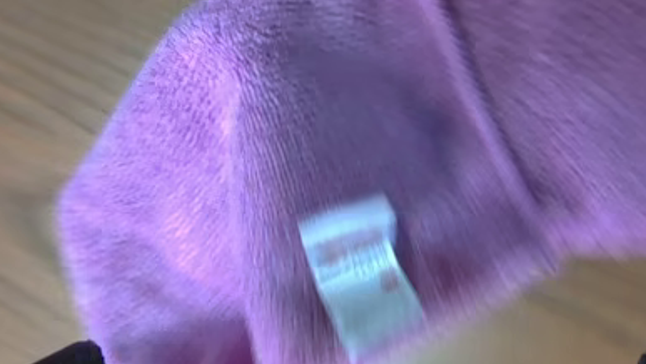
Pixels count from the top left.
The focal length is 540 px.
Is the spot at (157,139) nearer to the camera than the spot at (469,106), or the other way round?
spot at (469,106)
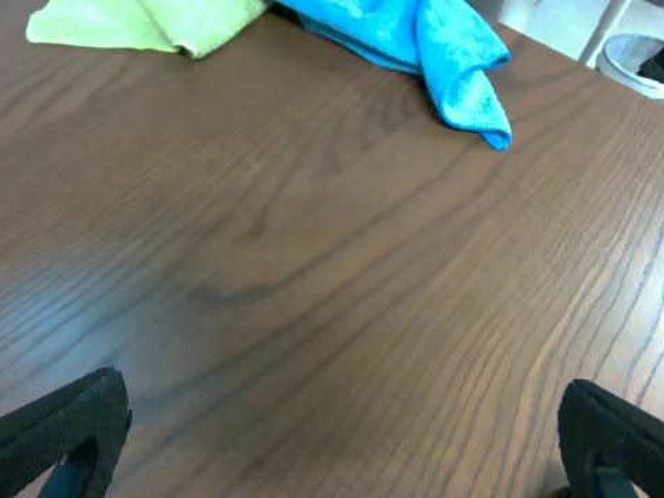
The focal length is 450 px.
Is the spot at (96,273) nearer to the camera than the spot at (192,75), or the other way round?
spot at (96,273)
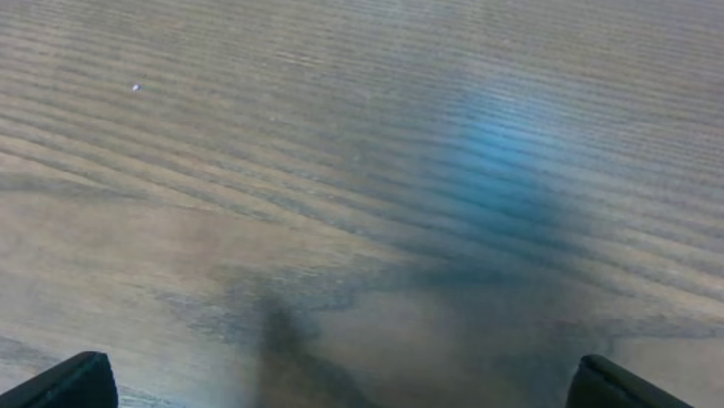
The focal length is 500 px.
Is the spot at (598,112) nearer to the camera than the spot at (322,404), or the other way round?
spot at (322,404)
